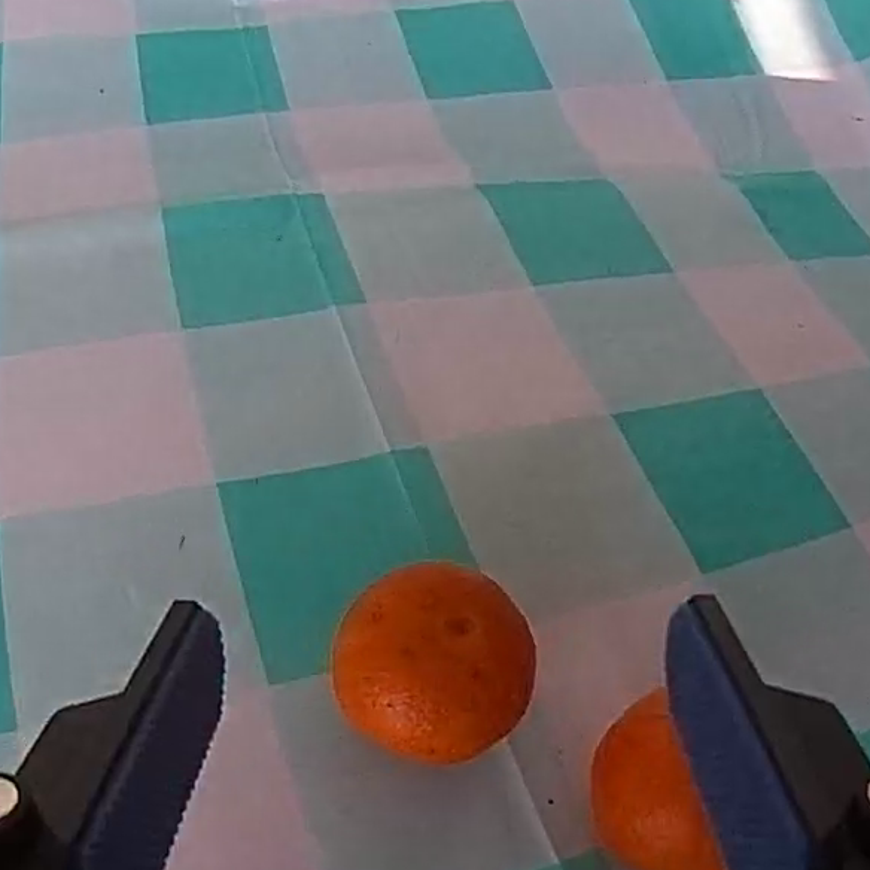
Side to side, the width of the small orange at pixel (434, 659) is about 40 millimeters.
